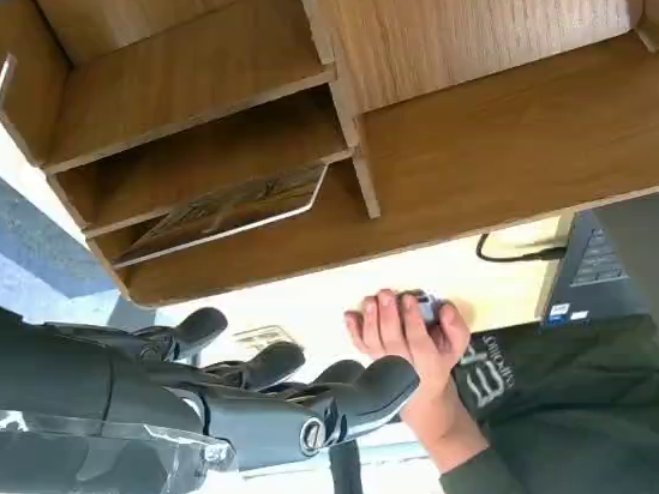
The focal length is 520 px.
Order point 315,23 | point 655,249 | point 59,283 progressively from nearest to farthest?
point 315,23, point 655,249, point 59,283

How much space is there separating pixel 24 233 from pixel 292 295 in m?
1.472

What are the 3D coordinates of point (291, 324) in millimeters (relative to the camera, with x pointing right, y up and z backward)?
(-42, -82, -549)

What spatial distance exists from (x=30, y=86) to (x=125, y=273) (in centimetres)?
7.4

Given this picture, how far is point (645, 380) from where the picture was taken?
720mm

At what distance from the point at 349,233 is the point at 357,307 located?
361mm

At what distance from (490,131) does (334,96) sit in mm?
62

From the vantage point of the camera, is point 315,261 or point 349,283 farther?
point 349,283

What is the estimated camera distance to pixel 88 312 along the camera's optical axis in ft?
6.958

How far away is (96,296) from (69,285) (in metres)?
0.127

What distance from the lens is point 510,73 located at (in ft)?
0.627

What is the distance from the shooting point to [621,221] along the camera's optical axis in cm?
36.5

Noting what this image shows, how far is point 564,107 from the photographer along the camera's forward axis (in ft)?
0.581

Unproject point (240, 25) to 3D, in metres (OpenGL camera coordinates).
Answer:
(-0.029, 0.073, -0.168)

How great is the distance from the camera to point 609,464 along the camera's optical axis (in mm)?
667

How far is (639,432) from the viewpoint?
26.78 inches

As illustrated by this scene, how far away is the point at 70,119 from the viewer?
17.0 centimetres

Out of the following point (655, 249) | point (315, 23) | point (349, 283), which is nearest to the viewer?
point (315, 23)

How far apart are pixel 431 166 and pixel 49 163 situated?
127 mm

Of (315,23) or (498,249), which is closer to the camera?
(315,23)

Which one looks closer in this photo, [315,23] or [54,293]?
[315,23]

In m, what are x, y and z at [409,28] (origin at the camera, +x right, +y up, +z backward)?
(0.027, 0.075, -0.179)

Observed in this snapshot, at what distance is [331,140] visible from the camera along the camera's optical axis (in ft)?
0.533
